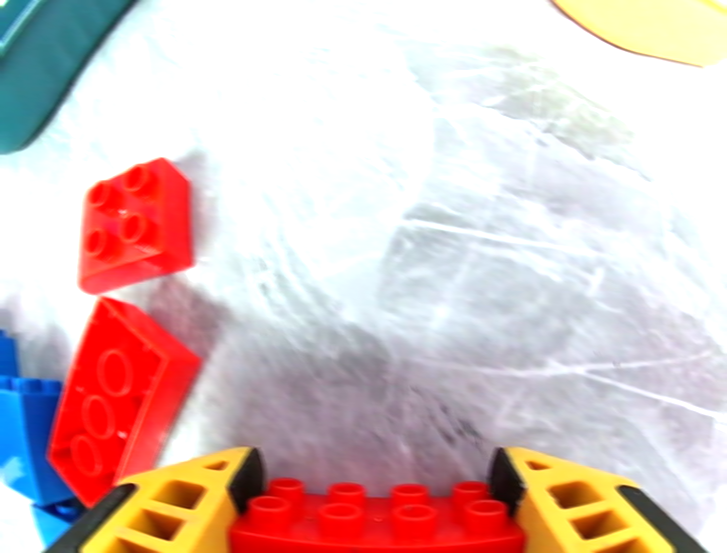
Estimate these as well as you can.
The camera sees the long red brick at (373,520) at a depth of 7.1 cm.
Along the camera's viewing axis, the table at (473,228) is 11.0 cm out.
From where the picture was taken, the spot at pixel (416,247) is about 10.9 cm away.
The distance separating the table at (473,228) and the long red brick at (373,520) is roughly 8.3 cm.
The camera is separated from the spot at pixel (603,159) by 11.3 cm.
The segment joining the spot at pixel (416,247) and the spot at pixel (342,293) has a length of 2.5 cm.
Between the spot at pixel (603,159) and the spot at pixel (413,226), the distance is 7.7 cm.
